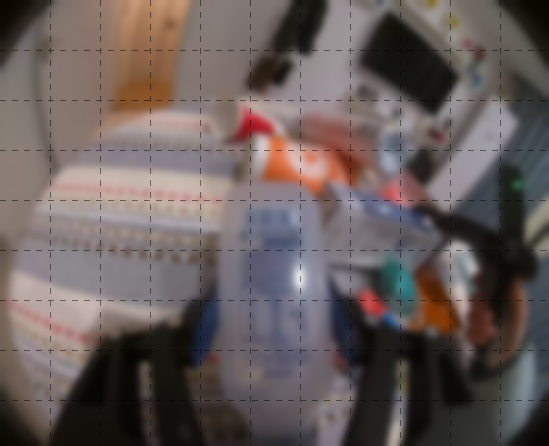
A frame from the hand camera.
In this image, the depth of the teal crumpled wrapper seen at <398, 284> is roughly 6.0 in.
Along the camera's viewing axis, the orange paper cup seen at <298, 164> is 6.7 in out.
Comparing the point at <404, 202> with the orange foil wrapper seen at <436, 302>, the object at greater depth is the point at <404, 202>.
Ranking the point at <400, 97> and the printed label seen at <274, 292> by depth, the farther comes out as the point at <400, 97>.
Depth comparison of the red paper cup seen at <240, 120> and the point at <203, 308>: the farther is the red paper cup seen at <240, 120>.
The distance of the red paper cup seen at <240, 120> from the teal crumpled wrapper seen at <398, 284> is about 8.9 in.
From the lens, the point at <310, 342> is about 3.3 in away.
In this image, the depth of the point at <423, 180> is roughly 86.6 in.
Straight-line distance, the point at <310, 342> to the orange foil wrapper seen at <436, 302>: 7.5 in.
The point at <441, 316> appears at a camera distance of 6.3 in.
